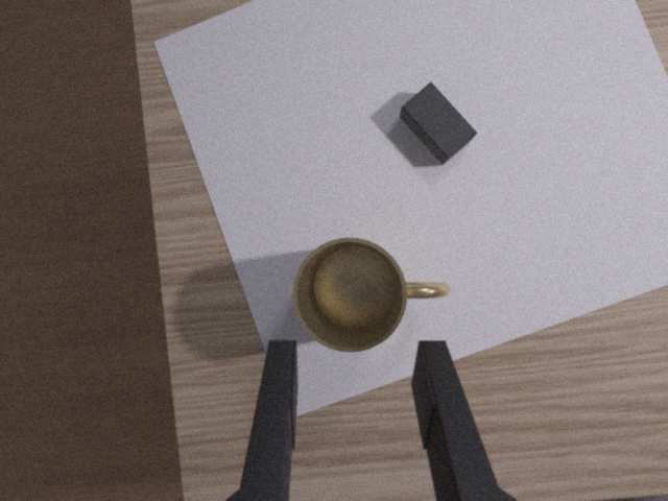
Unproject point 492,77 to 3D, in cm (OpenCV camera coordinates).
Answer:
(14.2, -15.5, 42.3)

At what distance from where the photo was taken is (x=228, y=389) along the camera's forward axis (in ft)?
1.43

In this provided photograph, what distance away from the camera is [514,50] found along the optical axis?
42.3 cm

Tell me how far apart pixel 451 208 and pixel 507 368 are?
15.1cm

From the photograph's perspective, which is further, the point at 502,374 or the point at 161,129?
the point at 161,129

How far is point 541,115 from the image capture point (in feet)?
1.38

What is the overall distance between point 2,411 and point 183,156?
131.5cm

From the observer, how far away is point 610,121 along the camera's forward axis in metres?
0.41

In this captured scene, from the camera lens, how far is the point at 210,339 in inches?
17.23

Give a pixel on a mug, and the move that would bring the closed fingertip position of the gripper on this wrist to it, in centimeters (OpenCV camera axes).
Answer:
(354, 294), offset (1.2, 0.9, 29.4)

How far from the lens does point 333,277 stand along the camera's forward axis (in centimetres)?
42.5

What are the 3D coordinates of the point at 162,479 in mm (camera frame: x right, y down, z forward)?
(-472, 630, 1295)

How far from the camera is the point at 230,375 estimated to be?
0.43 m

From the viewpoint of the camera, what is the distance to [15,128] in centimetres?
135.6

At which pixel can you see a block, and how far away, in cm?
[436,123], 39.7 cm

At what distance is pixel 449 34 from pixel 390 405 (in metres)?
0.34

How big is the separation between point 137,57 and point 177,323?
0.26 m
